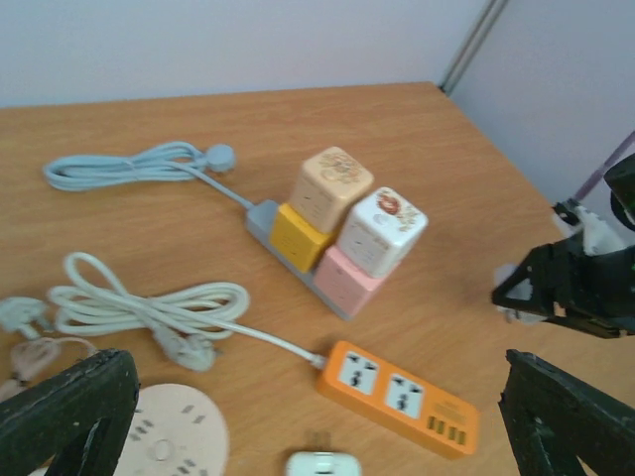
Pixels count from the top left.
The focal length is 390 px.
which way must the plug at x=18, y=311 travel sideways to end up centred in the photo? right
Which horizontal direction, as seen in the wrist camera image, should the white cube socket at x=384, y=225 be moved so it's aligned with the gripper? left
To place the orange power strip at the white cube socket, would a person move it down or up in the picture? up
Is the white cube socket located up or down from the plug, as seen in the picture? up
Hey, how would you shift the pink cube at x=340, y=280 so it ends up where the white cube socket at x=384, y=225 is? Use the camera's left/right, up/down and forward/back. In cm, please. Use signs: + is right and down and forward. +3.5, -5.3, -5.0
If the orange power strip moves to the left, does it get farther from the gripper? No
